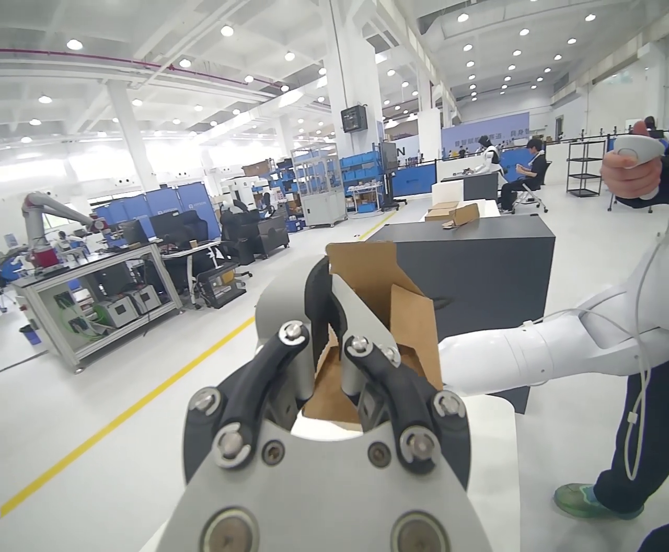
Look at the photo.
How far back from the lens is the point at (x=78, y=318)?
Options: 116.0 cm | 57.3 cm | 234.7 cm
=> 234.7 cm
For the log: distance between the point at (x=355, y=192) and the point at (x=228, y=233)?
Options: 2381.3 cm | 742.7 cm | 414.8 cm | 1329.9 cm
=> 414.8 cm
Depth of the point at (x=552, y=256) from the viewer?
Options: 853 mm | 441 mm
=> 853 mm
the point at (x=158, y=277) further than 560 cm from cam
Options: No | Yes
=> No
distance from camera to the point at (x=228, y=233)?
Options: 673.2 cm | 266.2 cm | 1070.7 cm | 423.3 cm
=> 423.3 cm
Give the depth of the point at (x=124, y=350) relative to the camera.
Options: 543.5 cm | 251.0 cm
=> 251.0 cm
